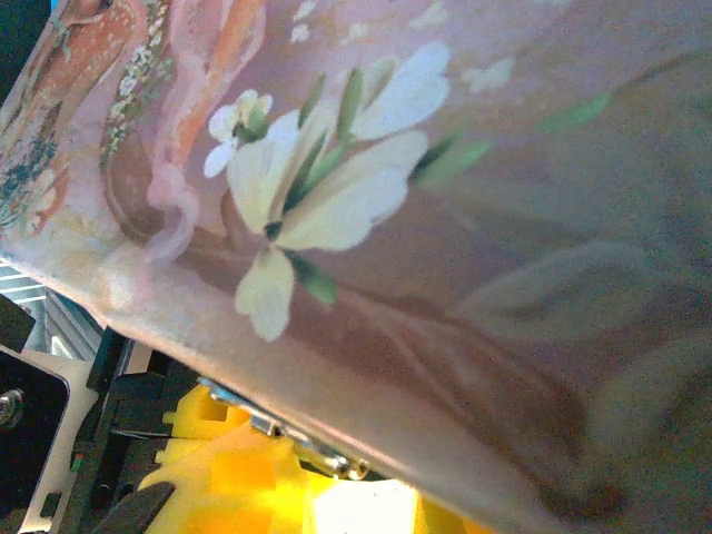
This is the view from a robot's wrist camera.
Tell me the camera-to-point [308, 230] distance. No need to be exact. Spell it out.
seven centimetres
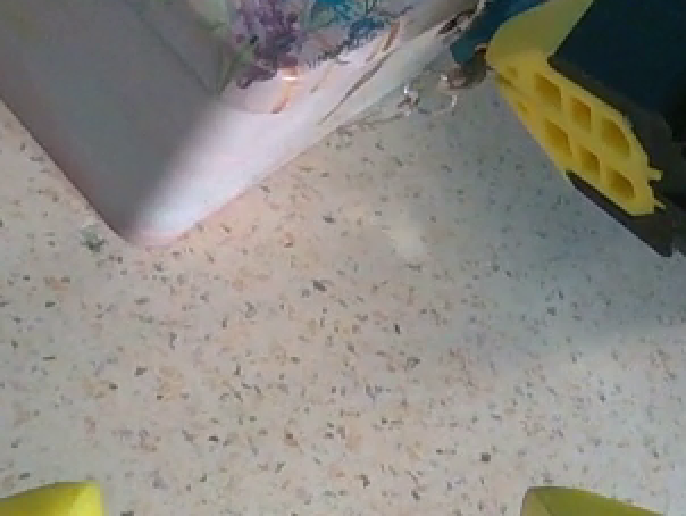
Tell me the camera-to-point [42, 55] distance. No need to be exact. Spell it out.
twenty-three centimetres
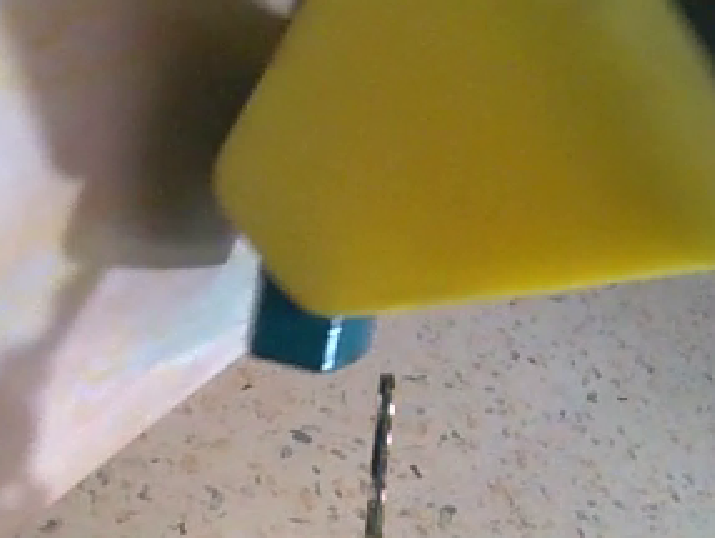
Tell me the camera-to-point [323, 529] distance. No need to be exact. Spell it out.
twenty centimetres
